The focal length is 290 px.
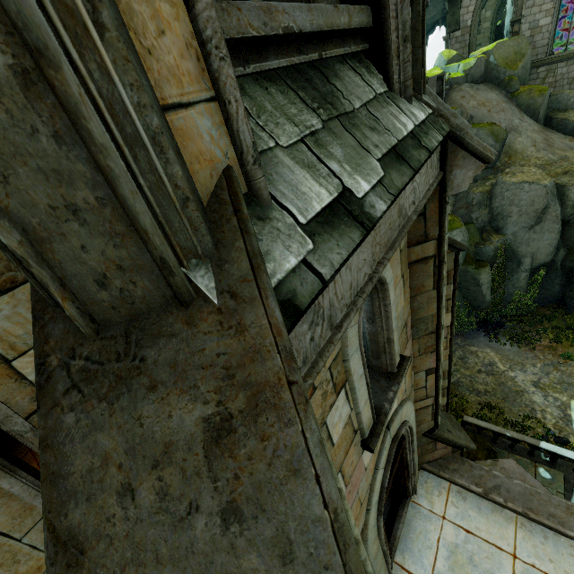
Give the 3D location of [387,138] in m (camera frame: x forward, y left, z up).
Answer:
(2.26, -0.80, 1.17)

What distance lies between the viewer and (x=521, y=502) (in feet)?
20.8

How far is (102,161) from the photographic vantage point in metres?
0.78

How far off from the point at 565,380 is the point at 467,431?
7028 mm

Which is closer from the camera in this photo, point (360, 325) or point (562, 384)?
point (360, 325)

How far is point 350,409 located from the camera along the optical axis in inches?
119

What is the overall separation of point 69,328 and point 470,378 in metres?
18.5

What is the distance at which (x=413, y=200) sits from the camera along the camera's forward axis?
2.77m

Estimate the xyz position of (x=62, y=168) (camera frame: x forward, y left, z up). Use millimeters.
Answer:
(789, 618, 327)

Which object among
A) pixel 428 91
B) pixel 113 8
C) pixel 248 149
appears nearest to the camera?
pixel 113 8

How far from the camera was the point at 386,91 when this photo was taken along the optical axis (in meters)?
2.67

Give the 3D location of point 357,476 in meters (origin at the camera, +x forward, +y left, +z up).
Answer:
(3.52, -0.86, -2.33)

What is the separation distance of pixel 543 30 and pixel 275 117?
3218 cm

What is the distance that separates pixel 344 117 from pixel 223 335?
187 centimetres

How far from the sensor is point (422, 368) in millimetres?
5379

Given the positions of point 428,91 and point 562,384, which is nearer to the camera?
point 428,91

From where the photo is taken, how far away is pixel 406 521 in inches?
266

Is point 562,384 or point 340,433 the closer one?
point 340,433

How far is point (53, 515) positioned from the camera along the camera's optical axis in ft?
2.95

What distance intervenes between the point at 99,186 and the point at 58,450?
87 cm

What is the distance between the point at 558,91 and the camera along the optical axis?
21.2m

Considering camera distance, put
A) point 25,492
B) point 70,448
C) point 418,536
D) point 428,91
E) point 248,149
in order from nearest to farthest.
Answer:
point 70,448, point 248,149, point 25,492, point 428,91, point 418,536

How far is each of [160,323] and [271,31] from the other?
173 centimetres
